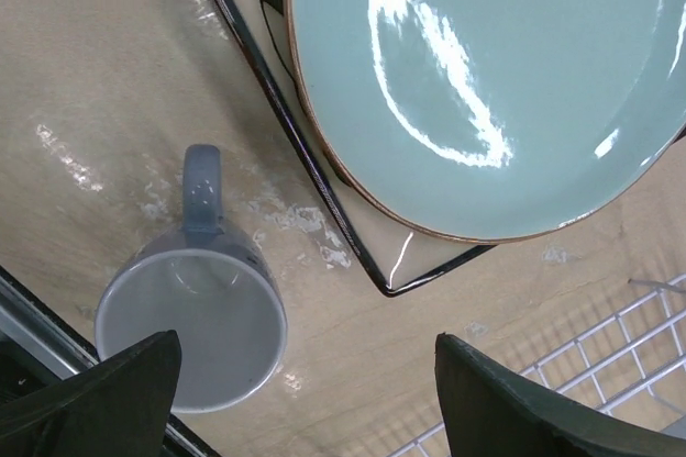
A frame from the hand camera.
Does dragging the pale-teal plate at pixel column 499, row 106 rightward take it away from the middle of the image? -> yes
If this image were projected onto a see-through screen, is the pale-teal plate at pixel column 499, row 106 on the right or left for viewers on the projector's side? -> right
